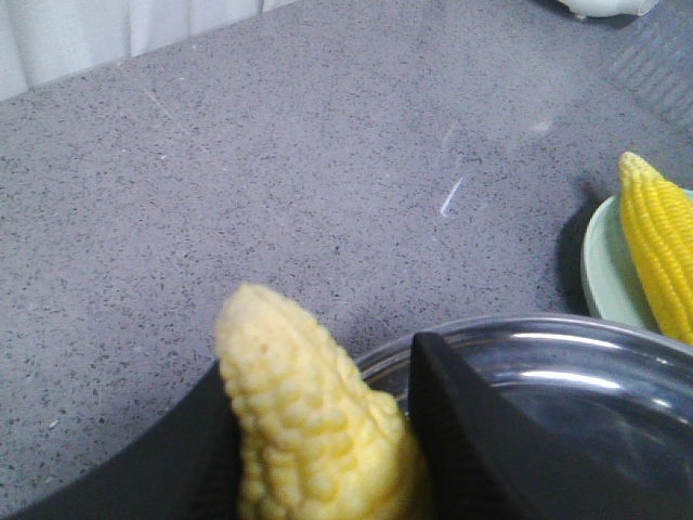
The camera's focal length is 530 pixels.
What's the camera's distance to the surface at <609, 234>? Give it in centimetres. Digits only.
36.0

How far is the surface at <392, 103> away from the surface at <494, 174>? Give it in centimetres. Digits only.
9.7

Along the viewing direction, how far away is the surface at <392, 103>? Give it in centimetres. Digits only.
42.4

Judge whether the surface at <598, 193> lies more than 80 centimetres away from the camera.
No.

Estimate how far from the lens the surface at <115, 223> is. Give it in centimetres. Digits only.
30.4

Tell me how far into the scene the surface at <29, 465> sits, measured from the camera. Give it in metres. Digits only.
0.227

